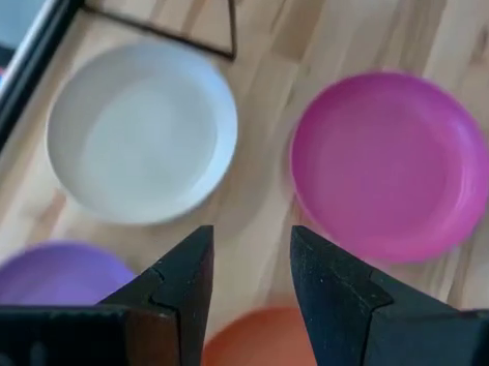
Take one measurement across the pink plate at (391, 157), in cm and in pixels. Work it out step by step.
Physical size ~ 19.7 cm
Opposite edges: (319, 95), (464, 239)
Size in the image = sqrt((464 - 319)**2 + (239 - 95)**2) = 204 px
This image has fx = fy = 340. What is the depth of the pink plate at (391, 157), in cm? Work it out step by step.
Distance = focal length * physical size / size in the image = 340 * 19.7 / 204 = 32.8 cm
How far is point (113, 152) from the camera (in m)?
0.368
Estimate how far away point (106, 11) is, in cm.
40.5
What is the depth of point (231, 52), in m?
0.385
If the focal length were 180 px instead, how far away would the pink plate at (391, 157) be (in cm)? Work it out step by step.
Distance = focal length * physical size / size in the image = 180 * 19.7 / 204 = 17.4 cm
